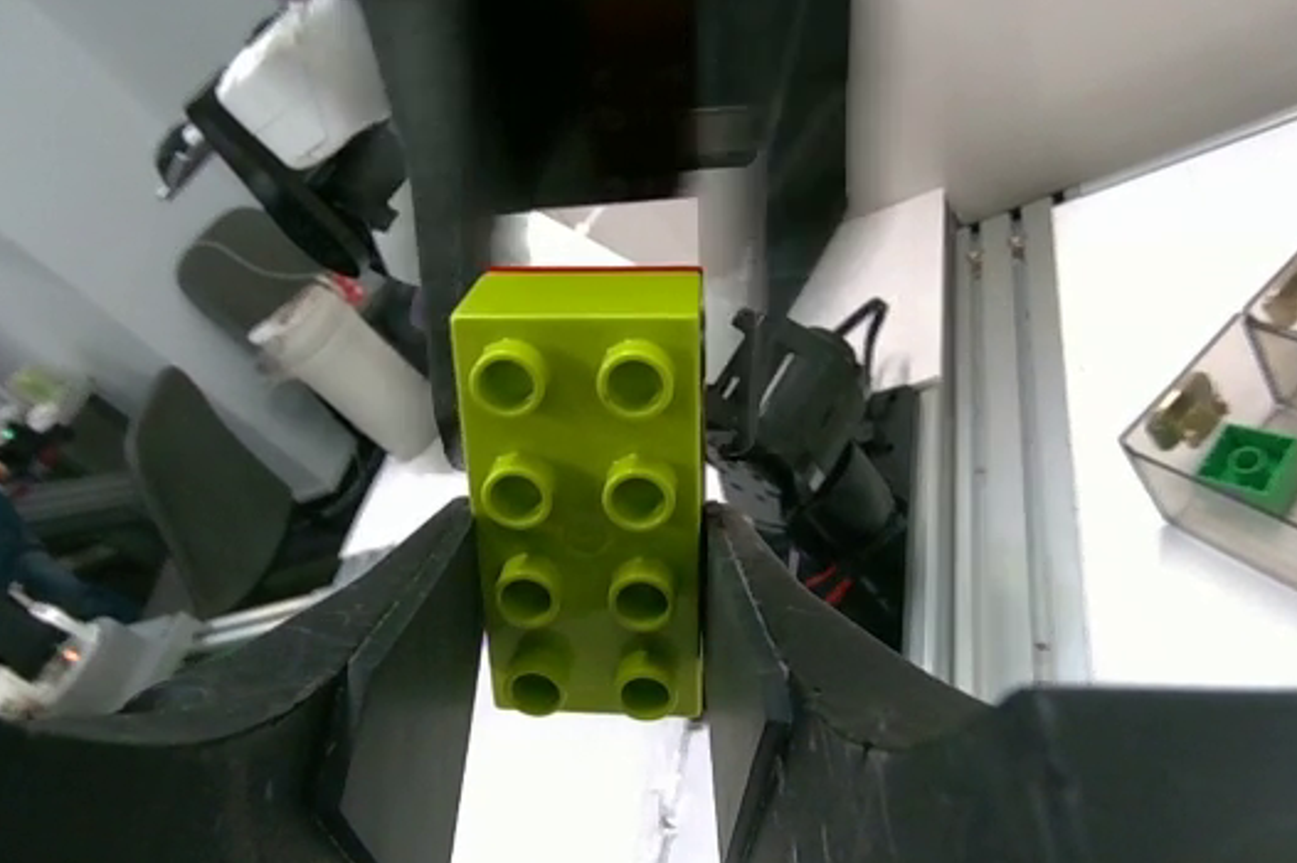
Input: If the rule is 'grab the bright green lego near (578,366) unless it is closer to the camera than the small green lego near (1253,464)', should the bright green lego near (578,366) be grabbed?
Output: No
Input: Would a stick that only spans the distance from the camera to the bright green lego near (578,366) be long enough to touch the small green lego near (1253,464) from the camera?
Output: No
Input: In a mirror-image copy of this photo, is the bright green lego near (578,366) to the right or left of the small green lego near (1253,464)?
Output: Right
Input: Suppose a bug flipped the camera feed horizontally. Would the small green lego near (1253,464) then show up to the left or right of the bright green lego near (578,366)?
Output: Left
